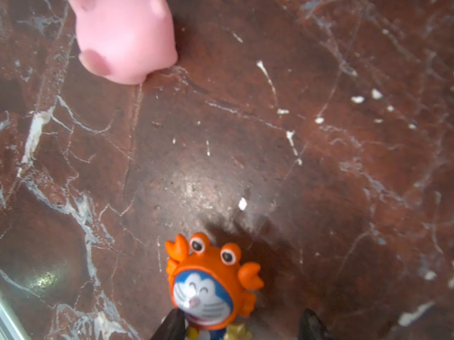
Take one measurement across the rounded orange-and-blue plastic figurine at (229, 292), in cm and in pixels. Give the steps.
Physical size ≈ 3.4 cm
Edge pixels: (173, 303), (262, 286)
Size in pixels = √((262 − 173)² + (303 − 286)²) = 91 px
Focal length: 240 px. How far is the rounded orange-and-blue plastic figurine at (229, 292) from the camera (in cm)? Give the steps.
Distance = focal length × physical size / size in pixels = 240 × 3.4 / 91 = 9.0 cm
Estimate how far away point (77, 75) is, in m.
0.13
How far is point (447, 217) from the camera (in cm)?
8.1
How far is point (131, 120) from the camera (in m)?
0.12
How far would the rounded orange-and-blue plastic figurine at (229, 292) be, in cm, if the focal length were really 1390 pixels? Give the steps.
Distance = focal length × physical size / size in pixels = 1390 × 3.4 / 91 = 51.9 cm
